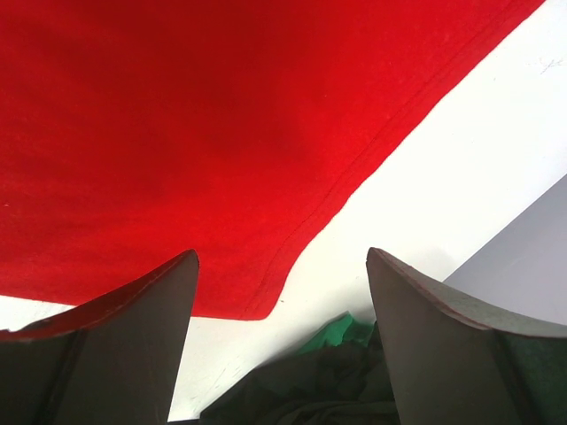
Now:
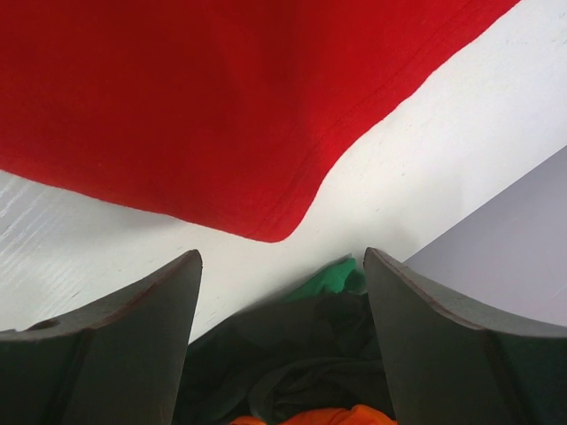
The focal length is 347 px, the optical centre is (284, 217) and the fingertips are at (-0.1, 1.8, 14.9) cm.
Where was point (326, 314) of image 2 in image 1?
[329, 364]
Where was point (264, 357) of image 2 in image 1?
[281, 402]
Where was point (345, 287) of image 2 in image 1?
[343, 340]
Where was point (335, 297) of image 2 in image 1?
[334, 349]
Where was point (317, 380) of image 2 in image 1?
[324, 420]
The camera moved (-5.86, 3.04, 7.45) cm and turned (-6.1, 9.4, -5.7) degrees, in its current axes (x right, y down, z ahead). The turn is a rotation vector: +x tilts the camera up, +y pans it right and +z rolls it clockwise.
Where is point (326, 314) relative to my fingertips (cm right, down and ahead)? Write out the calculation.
In image 1: (329, 364)
Lens distortion: small
With the camera's turn undone = (329, 364) rotated by (6.1, -9.4, 5.7) degrees = (259, 322)
Shift in x = 259 - 326 = -67 px
Pixels from centre = 259 - 284 = -25 px
Depth = (focal length × move right - pixels from centre × move ahead) / shift = (347 × (-5.86) - (-25) × 7.45) / (-67) = (-2033.42 - (-186.25)) / (-67) = -1847.17 / (-67) = 27.6 cm
Right of the camera = (x - centre x) × depth / focal length = (326 - 284) × 27.6 / 347 = 3.3 cm
Down from the camera = (y - centre y) × depth / focal length = (314 - 217) × 27.6 / 347 = 7.7 cm
Offset = (right, down, depth) - fingertips = (3.3, 7.7, 27.6) - (-0.1, 1.8, 14.9) = (3.4, 5.9, 12.7) cm
Would the fingertips close on that exact spot? no
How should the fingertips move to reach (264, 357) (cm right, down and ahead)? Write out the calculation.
In image 1: (281, 402)
Lens distortion: small
With the camera's turn undone = (281, 402) rotated by (6.1, -9.4, 5.7) degrees = (209, 356)
Shift in x = 209 - 264 = -55 px
Pixels from centre = 209 - 284 = -75 px
Depth = (focal length × move right - pixels from centre × move ahead) / shift = (347 × (-5.86) - (-75) × 7.45) / (-55) = (-2033.42 - (-558.75)) / (-55) = -1474.67 / (-55) = 26.8 cm
Right of the camera = (x - centre x) × depth / focal length = (264 - 284) × 26.8 / 347 = -1.5 cm
Down from the camera = (y - centre y) × depth / focal length = (357 - 217) × 26.8 / 347 = 10.8 cm
Offset = (right, down, depth) - fingertips = (-1.5, 10.8, 26.8) - (-0.1, 1.8, 14.9) = (-1.4, 9.0, 11.9) cm
Would the fingertips close on that exact spot? no
